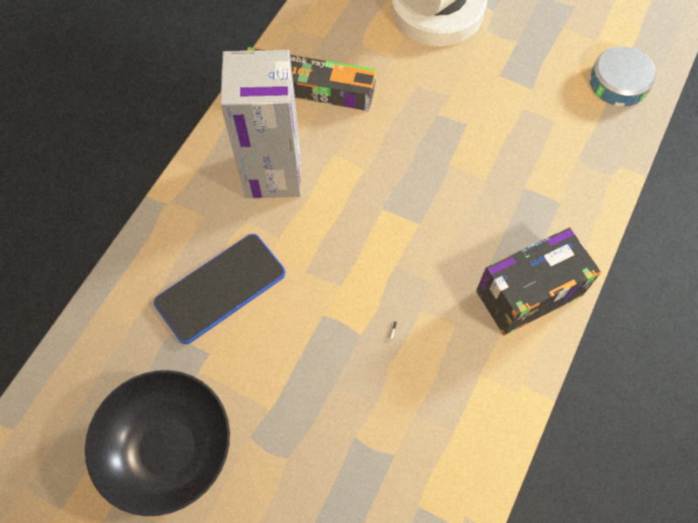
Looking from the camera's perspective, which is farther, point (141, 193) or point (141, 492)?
point (141, 193)

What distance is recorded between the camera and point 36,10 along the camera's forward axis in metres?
1.92

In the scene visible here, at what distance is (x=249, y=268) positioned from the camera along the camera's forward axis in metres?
0.93

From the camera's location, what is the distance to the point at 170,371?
32.71 inches

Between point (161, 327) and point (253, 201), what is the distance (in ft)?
0.67

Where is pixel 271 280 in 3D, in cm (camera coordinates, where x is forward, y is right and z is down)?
(92.1, -9.7, 2.3)

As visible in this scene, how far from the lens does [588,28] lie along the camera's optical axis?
109.7cm

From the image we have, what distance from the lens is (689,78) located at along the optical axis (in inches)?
71.95

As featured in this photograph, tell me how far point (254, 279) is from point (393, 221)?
0.647 feet

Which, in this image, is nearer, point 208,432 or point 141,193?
point 208,432

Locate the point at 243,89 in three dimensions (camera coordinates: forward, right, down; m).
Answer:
(0.798, -0.114, -0.187)

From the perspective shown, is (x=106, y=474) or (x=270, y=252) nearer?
(x=106, y=474)

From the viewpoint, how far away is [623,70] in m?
1.02

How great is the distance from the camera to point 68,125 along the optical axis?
5.815 ft

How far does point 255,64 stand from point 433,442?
0.47 metres

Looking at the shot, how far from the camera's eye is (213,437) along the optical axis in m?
0.84

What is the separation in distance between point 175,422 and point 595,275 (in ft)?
1.69
